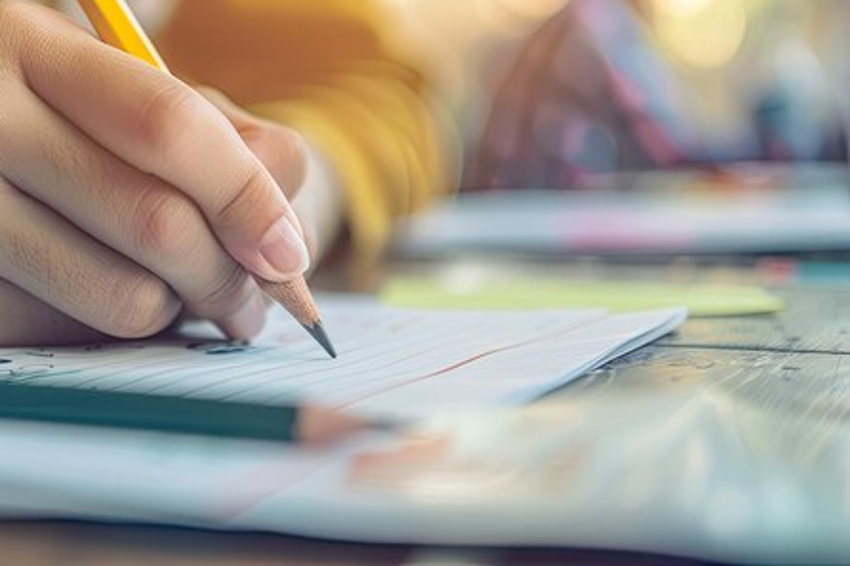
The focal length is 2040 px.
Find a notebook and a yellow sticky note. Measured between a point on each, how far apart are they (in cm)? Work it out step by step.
Notebook: pixel (296, 364), depth ≈ 37.8 cm
Yellow sticky note: pixel (580, 294), depth ≈ 51.7 cm
Gap across the image ≈ 7.5 cm
Depth gap = 51.7 - 37.8 = 13.9 cm
Total distance = √(gap across the image² + depth gap²) = √(7.5² + 13.9²) = 15.8 cm
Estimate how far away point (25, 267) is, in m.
0.398
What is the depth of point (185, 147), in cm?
37.5
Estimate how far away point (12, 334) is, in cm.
40.3
